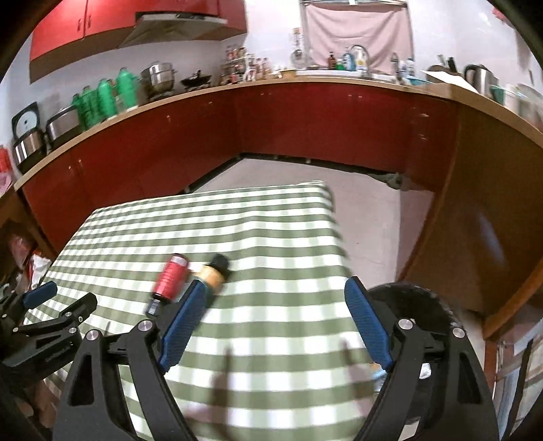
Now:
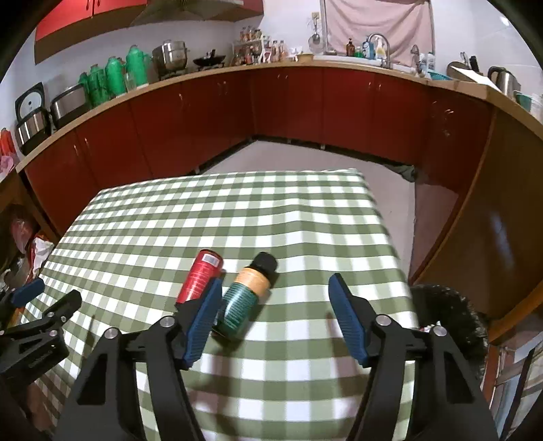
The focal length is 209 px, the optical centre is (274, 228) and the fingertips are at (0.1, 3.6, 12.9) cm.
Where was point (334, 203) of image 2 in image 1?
[290, 212]
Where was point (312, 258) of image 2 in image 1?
[261, 258]
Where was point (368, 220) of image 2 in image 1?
[318, 225]
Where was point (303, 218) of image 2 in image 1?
[259, 226]
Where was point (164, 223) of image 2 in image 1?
[149, 235]
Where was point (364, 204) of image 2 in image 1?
[318, 211]
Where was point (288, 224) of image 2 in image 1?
[246, 232]
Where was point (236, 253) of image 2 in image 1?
[202, 257]
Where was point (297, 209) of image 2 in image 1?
[255, 219]
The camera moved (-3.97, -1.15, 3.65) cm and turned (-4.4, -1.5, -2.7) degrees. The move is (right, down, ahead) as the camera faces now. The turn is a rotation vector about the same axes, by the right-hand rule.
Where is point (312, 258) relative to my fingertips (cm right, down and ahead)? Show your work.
Same point in image 1: (261, 258)
Lens distortion: small
Corrected for the turn = (261, 258) rotated by (4.4, 1.5, 2.7) degrees = (266, 241)
Parallax in x = 266 - 312 = -46 px
Pixels from centre = 266 - 274 = -8 px
Depth = (focal length · move right - pixels from centre · move ahead) / parallax = (209 · (-3.97) - (-8) · 3.65) / (-46) = (-829.73 - (-29.2)) / (-46) = -800.53 / (-46) = 17.4 cm
Right of the camera = (x - centre x) · depth / focal length = (312 - 274) · 17.4 / 209 = 3.2 cm
Down from the camera = (y - centre y) · depth / focal length = (258 - 228) · 17.4 / 209 = 2.5 cm
Offset = (right, down, depth) - fingertips = (3.2, 2.5, 17.4) - (0.1, 3.6, 12.9) = (3.1, -1.1, 4.5) cm
Would the fingertips close on that exact spot? no
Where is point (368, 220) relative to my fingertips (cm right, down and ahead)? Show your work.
Same point in image 1: (318, 225)
Lens distortion: too large to triangulate
Depth by eye ≈ 20.7 cm
Right of the camera ≈ 10.0 cm
Down from the camera ≈ -0.8 cm
Offset = (right, down, depth) - fingertips = (10.0, -0.8, 20.7) - (0.1, 3.6, 12.9) = (9.9, -4.4, 7.8) cm
Would the fingertips close on that exact spot? no
